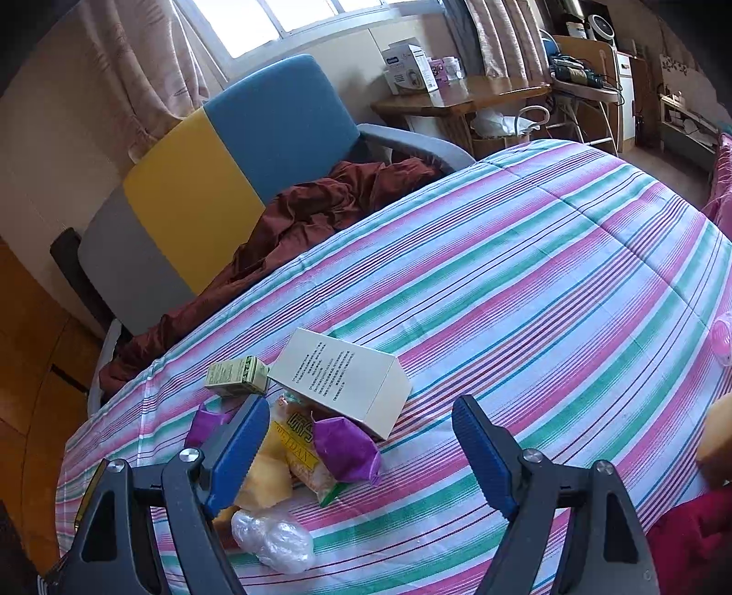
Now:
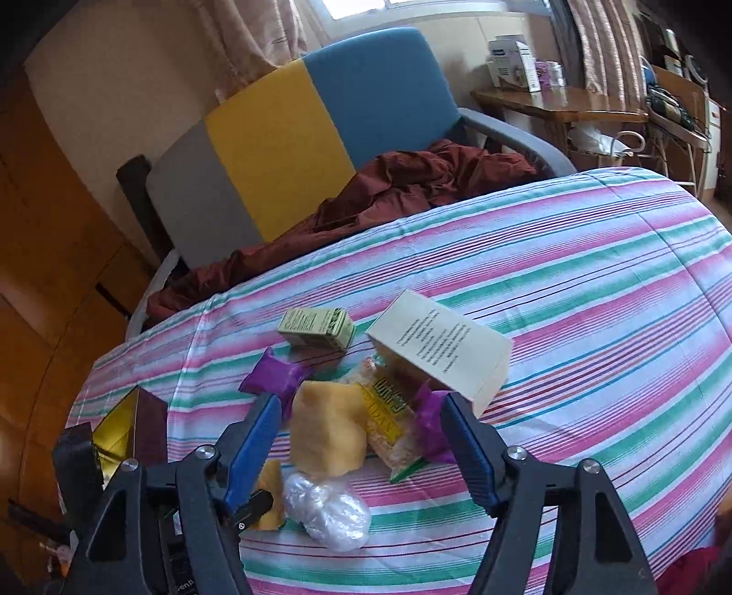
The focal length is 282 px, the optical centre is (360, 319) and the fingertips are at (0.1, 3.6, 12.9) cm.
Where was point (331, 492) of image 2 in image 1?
[270, 523]
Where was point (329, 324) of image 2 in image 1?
[243, 373]
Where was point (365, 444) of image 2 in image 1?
[289, 475]
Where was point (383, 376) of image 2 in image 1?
[294, 411]
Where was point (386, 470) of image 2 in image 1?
[314, 495]
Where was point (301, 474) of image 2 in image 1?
[242, 511]
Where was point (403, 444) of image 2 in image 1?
[321, 470]
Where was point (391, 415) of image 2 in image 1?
[306, 445]
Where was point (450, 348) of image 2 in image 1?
[337, 376]
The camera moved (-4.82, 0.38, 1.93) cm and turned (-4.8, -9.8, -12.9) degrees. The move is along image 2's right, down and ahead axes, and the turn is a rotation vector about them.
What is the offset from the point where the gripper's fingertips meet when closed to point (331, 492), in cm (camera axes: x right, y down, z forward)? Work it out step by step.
Same point in image 1: (270, 523)
Lens distortion: too large to triangulate
Depth by eye ≈ 15.9 cm
Right of the camera ≈ -1.9 cm
Down from the camera ≈ 11.4 cm
From the fingertips = (right, down, depth) - fingertips = (-1.9, 11.4, 15.9) - (0.1, 3.6, 12.9) = (-2.0, 7.8, 3.0) cm
Between the fingers? no
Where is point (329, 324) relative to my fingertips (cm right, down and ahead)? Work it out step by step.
Same point in image 1: (243, 373)
Lens distortion: too large to triangulate
Depth by eye ≈ 26.1 cm
Right of the camera = (x - centre x) · depth / focal length = (329 - 360) · 26.1 / 282 = -2.9 cm
Down from the camera = (y - centre y) · depth / focal length = (324 - 319) · 26.1 / 282 = 0.5 cm
From the fingertips = (right, down, depth) - fingertips = (-2.9, 0.5, 26.1) - (0.1, 3.6, 12.9) = (-3.0, -3.1, 13.2) cm
Between the fingers? no
